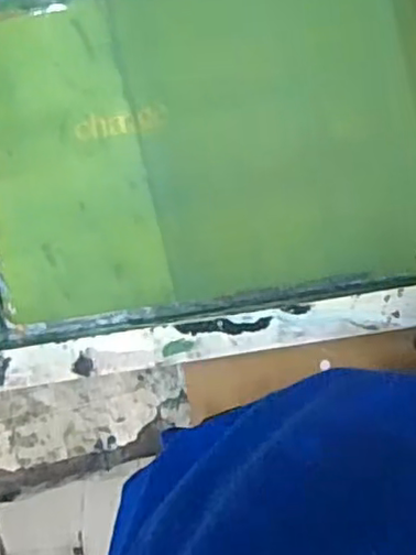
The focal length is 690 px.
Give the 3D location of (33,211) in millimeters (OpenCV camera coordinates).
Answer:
(-141, -55, 575)

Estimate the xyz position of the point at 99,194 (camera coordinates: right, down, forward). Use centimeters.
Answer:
(-8.7, -6.9, 56.8)

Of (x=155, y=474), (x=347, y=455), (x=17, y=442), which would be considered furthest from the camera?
(x=17, y=442)

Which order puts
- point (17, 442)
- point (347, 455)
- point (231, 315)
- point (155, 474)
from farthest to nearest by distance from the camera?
point (17, 442) → point (231, 315) → point (155, 474) → point (347, 455)

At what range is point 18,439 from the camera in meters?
0.59

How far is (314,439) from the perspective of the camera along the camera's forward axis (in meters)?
0.38

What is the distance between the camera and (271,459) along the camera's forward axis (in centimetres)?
36.7

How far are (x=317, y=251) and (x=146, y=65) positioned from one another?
20.4 centimetres

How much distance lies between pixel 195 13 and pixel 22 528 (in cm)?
124.1

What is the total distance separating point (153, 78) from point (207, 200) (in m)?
0.11

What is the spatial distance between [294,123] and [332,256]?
0.363ft

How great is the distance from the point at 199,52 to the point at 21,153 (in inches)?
6.66

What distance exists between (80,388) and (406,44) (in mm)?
377

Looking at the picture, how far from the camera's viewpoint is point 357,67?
0.53 m

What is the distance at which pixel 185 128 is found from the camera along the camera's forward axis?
21.75 inches

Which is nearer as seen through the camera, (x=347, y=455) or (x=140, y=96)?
(x=347, y=455)

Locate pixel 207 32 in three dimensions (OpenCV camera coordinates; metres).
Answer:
(-0.001, -0.199, 0.543)

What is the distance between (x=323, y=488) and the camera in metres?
0.34

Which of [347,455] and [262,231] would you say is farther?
[262,231]

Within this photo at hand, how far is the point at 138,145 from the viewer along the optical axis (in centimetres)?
55.9

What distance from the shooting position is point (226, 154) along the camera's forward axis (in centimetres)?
55.2

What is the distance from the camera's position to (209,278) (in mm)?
560
